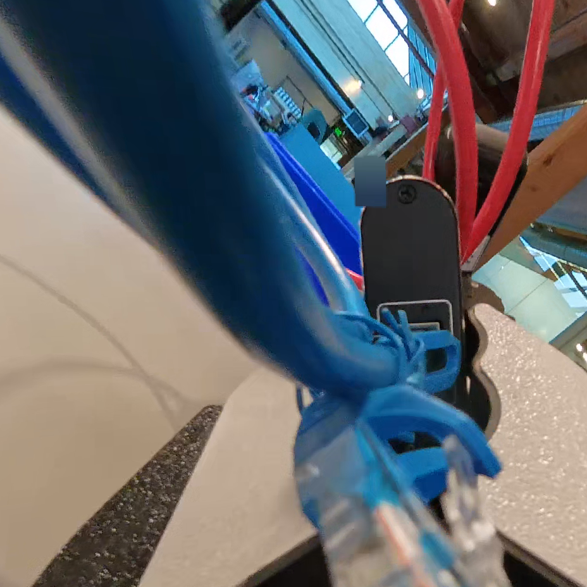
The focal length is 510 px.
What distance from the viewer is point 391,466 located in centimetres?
5.5

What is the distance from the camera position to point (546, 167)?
1776mm

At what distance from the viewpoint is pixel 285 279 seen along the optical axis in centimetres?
4.3

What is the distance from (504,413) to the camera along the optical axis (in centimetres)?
8.2

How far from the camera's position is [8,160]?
324 mm

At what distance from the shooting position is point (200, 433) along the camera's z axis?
0.296 ft

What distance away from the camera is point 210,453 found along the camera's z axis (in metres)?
0.086

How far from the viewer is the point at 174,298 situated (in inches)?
13.72

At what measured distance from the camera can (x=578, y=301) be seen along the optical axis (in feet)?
14.558
